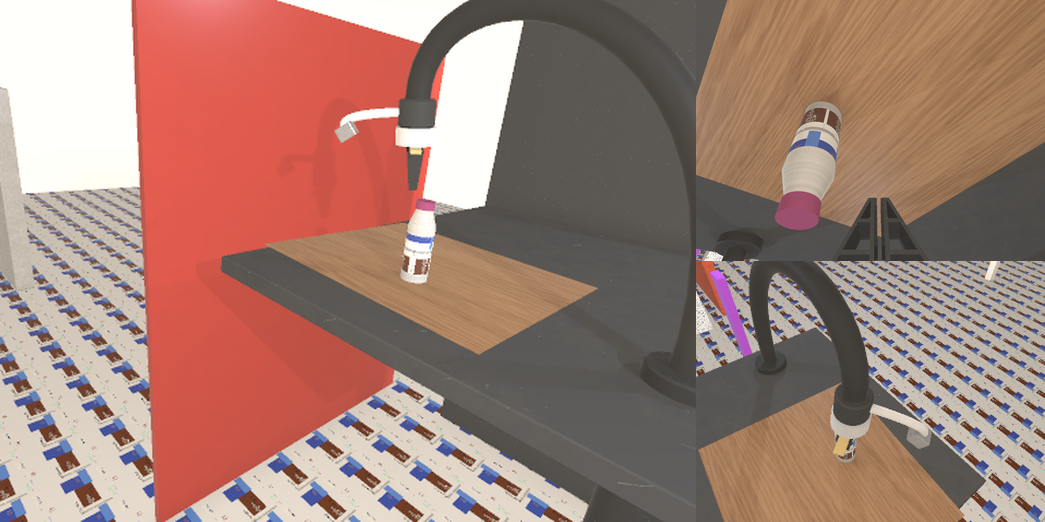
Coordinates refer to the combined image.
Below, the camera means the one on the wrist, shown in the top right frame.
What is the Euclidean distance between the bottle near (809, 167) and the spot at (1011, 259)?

0.698 metres

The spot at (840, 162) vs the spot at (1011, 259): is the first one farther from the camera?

no

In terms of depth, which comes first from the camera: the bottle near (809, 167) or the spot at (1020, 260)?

the bottle near (809, 167)

